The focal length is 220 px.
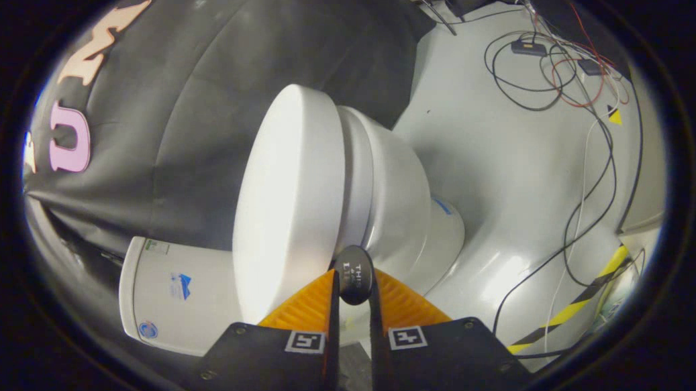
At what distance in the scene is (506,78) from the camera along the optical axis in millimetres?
403

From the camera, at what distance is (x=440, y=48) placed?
610 mm

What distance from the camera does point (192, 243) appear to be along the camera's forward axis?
72.5 cm

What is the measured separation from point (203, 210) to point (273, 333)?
784 mm

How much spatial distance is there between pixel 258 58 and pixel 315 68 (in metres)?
0.170

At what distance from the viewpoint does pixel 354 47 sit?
534mm

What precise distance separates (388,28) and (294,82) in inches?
16.02

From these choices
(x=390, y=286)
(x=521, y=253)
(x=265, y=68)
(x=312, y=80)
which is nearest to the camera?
(x=390, y=286)

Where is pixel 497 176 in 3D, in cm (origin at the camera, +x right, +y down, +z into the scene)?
(34.0, -4.8, 41.7)

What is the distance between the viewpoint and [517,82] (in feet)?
1.225

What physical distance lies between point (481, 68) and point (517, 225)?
0.539m

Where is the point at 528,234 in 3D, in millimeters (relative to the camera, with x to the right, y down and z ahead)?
(353, 91, 319)

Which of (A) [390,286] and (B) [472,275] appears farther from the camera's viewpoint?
(B) [472,275]

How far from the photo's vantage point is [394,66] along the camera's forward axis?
0.627 meters

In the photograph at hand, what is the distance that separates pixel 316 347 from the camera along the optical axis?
0.189ft

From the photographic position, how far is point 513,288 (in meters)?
0.298

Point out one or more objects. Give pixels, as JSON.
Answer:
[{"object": "bowl", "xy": [395, 201]}]

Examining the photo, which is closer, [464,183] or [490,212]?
[490,212]
